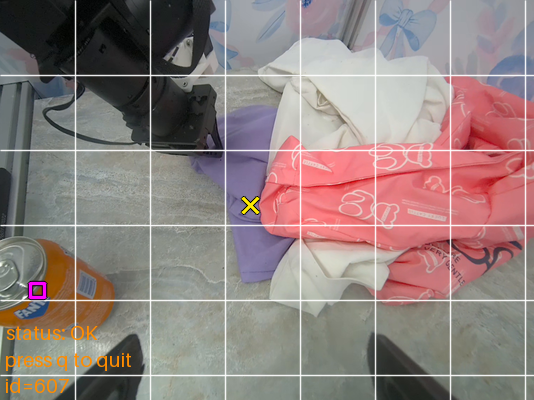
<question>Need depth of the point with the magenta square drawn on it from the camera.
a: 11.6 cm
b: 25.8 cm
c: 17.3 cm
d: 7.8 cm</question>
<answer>c</answer>
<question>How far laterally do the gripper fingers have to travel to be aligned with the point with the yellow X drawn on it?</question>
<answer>0.5 cm to the left.</answer>
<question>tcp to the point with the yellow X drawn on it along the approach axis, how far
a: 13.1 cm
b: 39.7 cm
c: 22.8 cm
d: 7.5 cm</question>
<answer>c</answer>
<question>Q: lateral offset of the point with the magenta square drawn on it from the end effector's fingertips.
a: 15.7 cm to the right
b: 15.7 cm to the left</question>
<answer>b</answer>
